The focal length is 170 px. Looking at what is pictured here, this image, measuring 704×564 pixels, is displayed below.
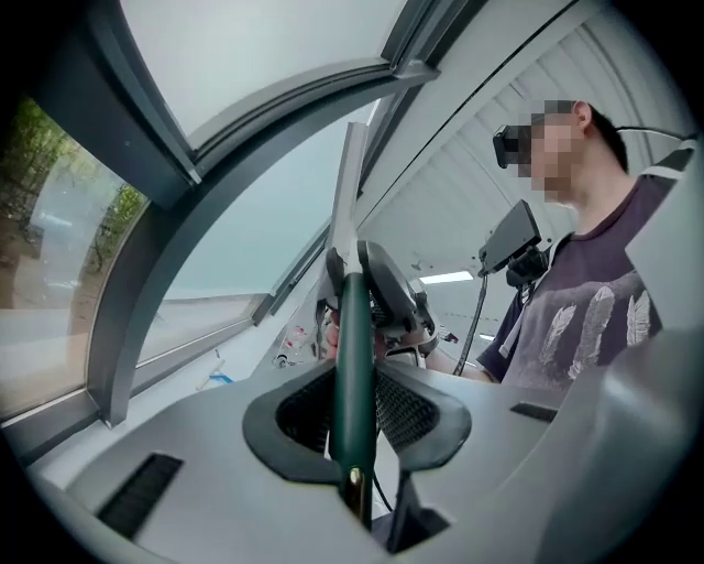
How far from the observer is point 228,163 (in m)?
0.228

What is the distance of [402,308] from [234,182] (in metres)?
0.369

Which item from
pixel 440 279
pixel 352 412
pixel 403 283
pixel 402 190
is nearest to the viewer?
pixel 352 412

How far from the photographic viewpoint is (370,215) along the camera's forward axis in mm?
2664

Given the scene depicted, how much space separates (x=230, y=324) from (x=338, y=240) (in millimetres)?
1554

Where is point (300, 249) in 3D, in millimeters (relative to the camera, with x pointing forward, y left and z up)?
(1796, 576, 348)

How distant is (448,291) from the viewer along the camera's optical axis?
3397 mm

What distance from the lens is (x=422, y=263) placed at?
11.115ft

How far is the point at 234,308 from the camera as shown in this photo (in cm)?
133.7

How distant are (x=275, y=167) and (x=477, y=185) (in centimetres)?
193.1

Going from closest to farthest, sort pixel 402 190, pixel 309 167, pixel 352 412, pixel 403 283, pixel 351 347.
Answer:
pixel 352 412
pixel 351 347
pixel 403 283
pixel 309 167
pixel 402 190

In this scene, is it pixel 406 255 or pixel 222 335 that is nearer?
pixel 222 335

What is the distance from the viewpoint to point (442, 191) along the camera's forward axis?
171.3cm

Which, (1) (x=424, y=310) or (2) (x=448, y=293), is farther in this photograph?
(2) (x=448, y=293)

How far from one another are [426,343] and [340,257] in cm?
12.6

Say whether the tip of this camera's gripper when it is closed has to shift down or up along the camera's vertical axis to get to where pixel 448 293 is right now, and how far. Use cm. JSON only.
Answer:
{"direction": "down", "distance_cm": 24.4}

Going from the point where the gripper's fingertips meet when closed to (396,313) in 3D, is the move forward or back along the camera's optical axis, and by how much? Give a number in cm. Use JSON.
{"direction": "forward", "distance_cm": 3.2}

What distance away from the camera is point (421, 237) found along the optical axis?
105.48 inches

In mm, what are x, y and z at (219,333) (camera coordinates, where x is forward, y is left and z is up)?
(969, 946, -376)

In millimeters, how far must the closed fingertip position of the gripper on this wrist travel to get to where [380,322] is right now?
54

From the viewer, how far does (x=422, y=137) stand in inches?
44.39

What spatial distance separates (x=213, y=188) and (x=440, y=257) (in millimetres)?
3222

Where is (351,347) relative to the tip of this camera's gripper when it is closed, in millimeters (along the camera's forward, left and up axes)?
(-15, 9, 13)

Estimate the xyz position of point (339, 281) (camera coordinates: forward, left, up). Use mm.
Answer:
(129, 10, -1)

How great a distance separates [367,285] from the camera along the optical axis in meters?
0.125

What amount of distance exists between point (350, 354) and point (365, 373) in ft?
0.047

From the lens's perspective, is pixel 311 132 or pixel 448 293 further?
pixel 448 293
